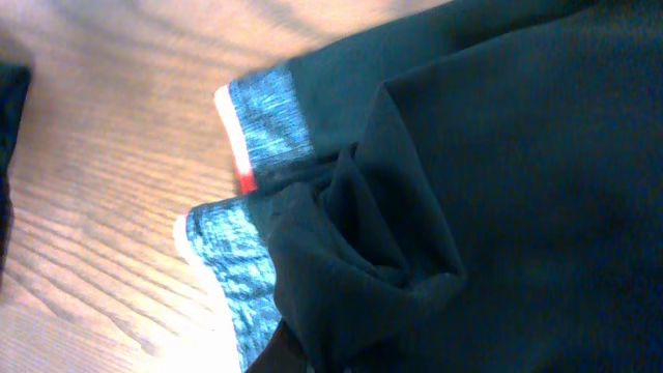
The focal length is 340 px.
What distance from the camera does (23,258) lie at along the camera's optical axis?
26.4 cm

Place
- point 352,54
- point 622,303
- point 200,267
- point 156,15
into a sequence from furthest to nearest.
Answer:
point 156,15 > point 200,267 > point 352,54 > point 622,303

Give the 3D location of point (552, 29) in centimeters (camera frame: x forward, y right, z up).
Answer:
(15.5, 10.5, 7.3)

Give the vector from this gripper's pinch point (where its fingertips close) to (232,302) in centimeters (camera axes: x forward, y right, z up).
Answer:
(10.6, -5.7, -3.5)

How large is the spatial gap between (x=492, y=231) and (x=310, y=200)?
3.36 inches

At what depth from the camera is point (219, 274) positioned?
0.661ft

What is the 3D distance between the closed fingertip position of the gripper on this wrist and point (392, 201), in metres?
0.076

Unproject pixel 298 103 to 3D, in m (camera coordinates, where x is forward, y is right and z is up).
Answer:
(0.190, -0.017, 0.046)

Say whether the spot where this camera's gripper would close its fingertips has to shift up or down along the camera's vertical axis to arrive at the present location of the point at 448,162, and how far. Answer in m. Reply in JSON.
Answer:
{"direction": "up", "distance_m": 0.046}

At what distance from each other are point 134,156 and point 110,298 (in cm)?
10.3

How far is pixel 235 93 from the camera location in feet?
0.671

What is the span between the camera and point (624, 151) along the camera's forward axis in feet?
0.473

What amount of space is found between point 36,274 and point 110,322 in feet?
0.262

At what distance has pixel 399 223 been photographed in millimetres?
159

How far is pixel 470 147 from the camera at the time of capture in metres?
0.158

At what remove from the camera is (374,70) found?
0.179m

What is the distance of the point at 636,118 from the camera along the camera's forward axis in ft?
0.473

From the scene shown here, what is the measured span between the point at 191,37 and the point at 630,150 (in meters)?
0.248

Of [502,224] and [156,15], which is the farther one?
[156,15]

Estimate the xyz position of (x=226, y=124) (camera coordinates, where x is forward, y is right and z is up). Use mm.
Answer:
(208, -63, 37)

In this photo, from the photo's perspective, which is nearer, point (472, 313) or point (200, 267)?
point (472, 313)

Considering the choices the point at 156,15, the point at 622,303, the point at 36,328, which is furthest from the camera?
the point at 36,328

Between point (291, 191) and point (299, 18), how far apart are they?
104 mm

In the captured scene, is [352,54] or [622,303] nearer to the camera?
[622,303]

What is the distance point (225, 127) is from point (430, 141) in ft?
0.411

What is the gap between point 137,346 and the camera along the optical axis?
0.758ft

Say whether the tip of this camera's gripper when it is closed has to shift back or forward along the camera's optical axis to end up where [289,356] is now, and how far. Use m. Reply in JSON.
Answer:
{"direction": "back", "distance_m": 0.038}
